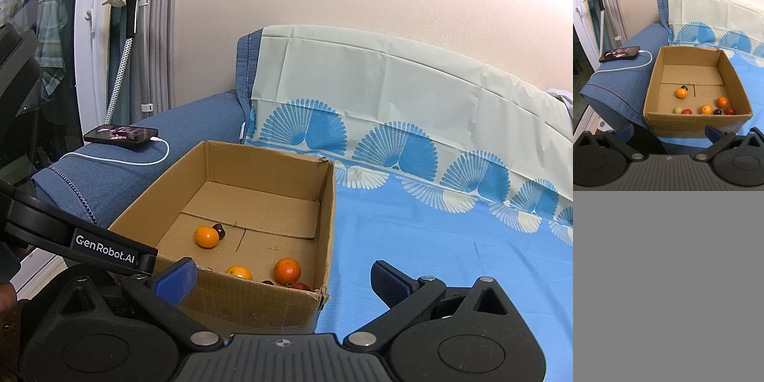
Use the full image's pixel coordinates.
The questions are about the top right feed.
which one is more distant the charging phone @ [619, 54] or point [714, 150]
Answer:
charging phone @ [619, 54]
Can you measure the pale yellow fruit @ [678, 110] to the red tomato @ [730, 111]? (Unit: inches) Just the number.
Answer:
6.7
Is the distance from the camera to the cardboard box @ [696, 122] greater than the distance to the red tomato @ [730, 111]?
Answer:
nope
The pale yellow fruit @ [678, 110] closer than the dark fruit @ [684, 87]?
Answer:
yep
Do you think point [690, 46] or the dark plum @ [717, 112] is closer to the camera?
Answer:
dark plum @ [717, 112]
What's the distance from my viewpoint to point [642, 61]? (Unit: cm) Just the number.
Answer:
35.5
